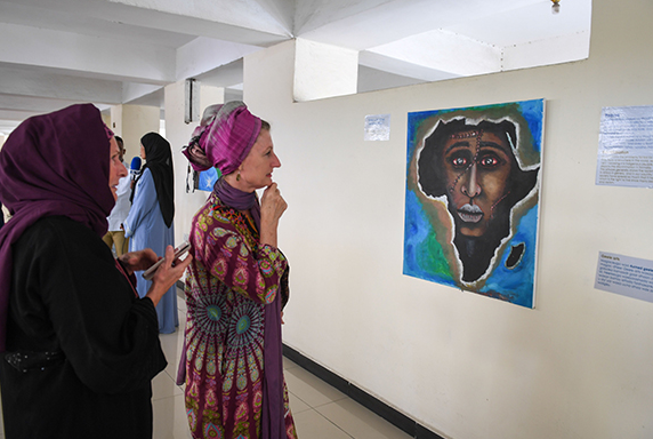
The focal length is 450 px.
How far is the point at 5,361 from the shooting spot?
43.1 inches

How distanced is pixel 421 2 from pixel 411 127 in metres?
0.68

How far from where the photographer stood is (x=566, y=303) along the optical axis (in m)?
1.83

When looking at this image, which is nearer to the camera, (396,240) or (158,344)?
(158,344)

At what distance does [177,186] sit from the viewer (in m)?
5.44

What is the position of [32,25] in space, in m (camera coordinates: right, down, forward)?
(-3.02, -1.98, 4.64)

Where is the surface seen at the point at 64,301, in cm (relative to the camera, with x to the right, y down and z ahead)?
(-57, 18, 98)

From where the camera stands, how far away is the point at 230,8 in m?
2.95

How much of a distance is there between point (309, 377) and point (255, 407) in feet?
5.71

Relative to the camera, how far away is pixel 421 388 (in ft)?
7.99

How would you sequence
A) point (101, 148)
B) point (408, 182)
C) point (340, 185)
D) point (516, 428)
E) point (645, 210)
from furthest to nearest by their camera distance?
point (340, 185) → point (408, 182) → point (516, 428) → point (645, 210) → point (101, 148)

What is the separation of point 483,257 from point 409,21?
1.54 meters

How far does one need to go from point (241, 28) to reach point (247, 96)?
0.85m

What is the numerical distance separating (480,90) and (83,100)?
724 centimetres

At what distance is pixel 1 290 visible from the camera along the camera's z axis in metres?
1.01

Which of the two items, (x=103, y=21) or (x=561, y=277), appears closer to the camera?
(x=561, y=277)

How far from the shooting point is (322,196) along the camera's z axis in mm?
3080

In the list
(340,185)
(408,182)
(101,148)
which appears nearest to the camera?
(101,148)

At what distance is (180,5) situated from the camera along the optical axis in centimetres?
278

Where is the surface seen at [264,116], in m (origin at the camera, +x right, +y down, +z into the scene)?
(-0.50, -0.83, 3.63)

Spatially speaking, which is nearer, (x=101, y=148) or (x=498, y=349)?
(x=101, y=148)

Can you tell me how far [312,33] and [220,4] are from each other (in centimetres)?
63

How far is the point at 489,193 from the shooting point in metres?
2.06
